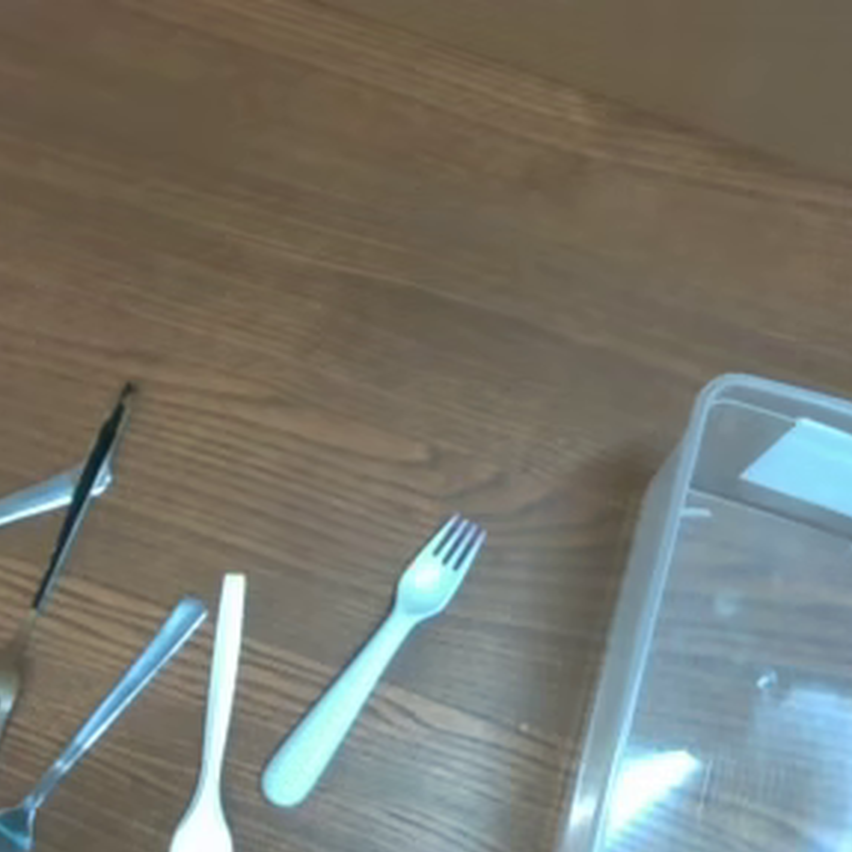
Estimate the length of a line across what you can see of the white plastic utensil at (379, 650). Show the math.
Physical size ≈ 16.2 cm
Opposite edges: (270, 800), (472, 524)
Size in the image = √((472 − 270)² + (800 − 524)²) = 342 px
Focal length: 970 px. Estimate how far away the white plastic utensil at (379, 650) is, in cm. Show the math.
Depth = focal length × physical size ÷ size in the image = 970 × 16.2 ÷ 342 = 45.9 cm
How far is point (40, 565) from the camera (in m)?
0.454
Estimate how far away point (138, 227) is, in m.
0.517
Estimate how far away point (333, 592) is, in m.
0.467
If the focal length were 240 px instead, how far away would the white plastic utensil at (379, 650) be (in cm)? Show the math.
Depth = focal length × physical size ÷ size in the image = 240 × 16.2 ÷ 342 = 11.4 cm
